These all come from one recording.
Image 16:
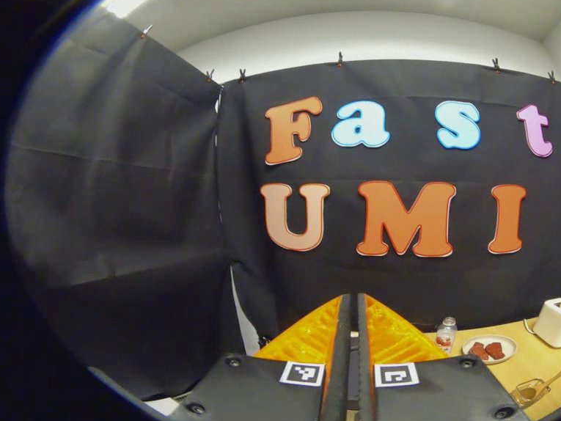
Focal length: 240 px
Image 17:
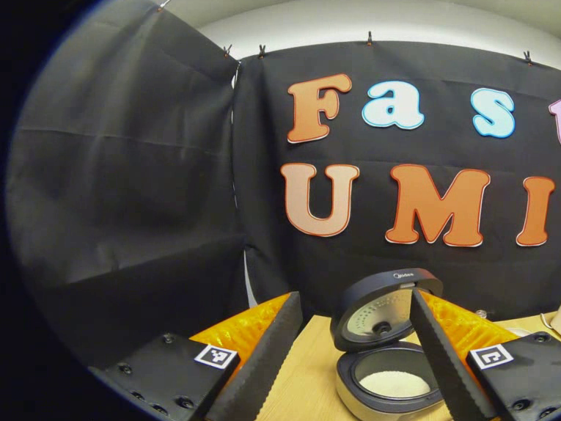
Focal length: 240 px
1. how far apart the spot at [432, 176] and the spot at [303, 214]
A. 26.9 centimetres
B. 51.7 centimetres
B
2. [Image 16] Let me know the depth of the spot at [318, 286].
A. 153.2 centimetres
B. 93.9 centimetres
B
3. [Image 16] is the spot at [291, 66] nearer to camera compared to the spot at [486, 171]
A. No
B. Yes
A
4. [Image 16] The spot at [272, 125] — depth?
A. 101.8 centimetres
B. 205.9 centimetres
A
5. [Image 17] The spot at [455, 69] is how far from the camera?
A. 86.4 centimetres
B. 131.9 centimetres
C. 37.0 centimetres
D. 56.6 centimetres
D
